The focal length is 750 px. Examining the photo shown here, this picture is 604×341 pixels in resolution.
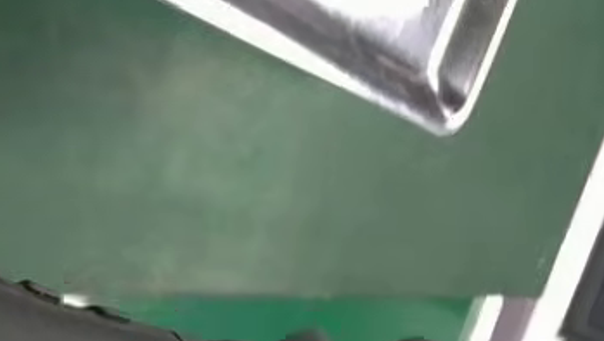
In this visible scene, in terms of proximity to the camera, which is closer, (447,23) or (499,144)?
(447,23)

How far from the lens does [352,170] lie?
428 millimetres

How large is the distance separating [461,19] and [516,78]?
23.0cm

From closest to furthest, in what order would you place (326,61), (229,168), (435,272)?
(326,61) → (229,168) → (435,272)

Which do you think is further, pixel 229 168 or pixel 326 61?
pixel 229 168

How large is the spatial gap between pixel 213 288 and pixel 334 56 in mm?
169

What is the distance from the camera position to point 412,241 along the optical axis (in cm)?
50.0

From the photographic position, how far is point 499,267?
60.0 cm

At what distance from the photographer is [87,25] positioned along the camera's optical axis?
0.960ft

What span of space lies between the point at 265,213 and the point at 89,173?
10.4cm

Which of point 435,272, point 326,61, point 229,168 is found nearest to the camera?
point 326,61

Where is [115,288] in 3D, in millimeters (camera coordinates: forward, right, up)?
(338, -80, -52)

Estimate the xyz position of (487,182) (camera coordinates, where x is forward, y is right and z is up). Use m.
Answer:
(0.542, 0.138, -0.009)

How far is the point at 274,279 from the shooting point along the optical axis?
412mm

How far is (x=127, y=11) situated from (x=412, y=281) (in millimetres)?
291

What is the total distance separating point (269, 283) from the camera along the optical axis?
1.342ft

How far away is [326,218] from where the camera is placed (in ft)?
1.394

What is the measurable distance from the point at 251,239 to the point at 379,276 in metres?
0.128

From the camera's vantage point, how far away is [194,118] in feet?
1.116

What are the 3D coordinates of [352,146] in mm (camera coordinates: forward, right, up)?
(421, 29, 13)

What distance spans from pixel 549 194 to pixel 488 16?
34.5 cm

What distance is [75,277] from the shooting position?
32.3cm

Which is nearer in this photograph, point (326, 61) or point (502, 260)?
point (326, 61)
